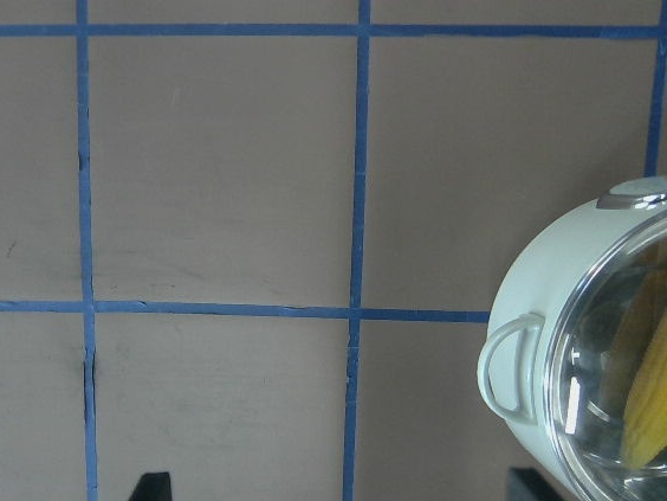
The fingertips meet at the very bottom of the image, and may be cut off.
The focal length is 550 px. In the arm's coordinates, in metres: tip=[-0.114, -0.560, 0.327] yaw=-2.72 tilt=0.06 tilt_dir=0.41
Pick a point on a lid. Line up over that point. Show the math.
Lid: pixel (604, 393)
Where the gripper would land: (329, 312)
Error right in the picture ≈ 0.218 m
Error up in the picture ≈ -0.059 m
Picture right, in the arm's axes = (cos(yaw), sin(yaw)) = (cos(-2.72), sin(-2.72)) = (-0.912, -0.409)
Picture up, in the arm's axes = (-sin(yaw), cos(yaw)) = (0.409, -0.912)
Move = error right · picture right + error up · picture up = 0.218 · (-0.912, -0.409) + (-0.059) · (0.409, -0.912) = (-0.223, -0.035) m
Goal = tip + move = (-0.114, -0.560) + (-0.223, -0.035) = (-0.337, -0.595) m
Length of the move = √((-0.223)² + (-0.035)²) = 0.226 m
Lined up already (within 0.02 m)? 0.226 ≥ 0.02, so no
